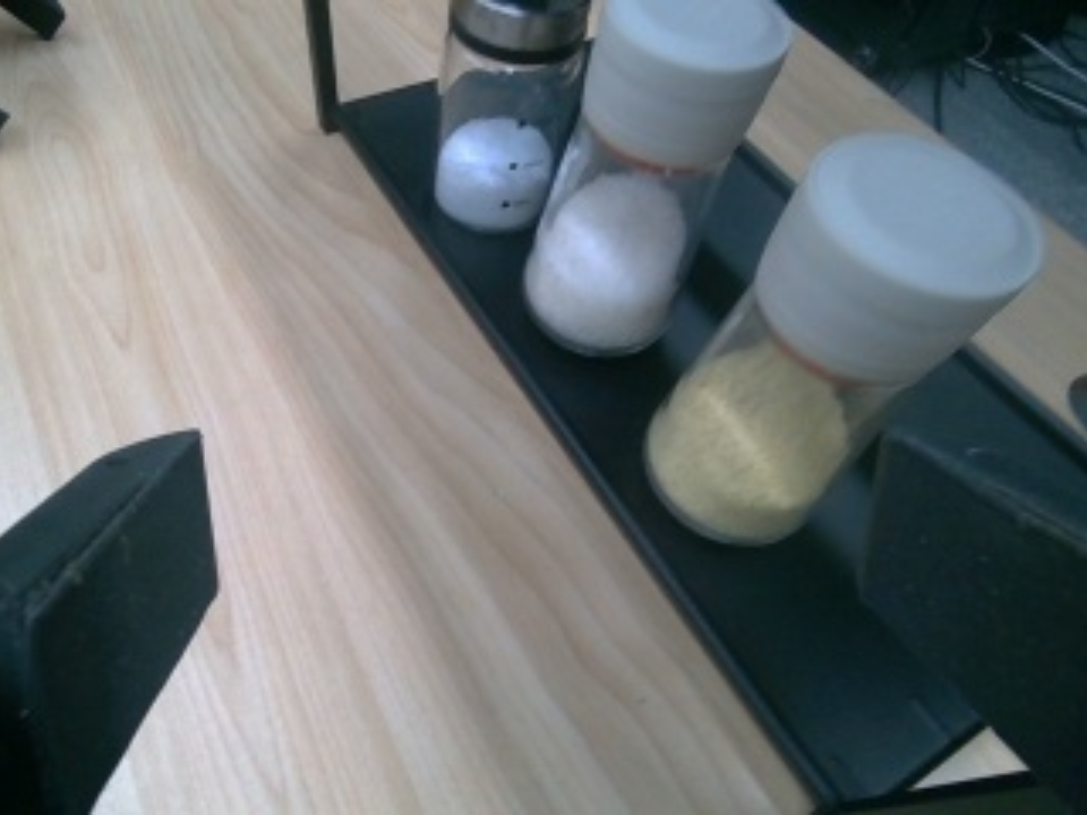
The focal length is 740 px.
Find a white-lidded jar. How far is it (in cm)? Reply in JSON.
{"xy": [687, 59], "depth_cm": 21.3}
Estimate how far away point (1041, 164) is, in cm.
156.2
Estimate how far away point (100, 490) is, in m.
0.08
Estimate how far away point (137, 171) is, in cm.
38.5
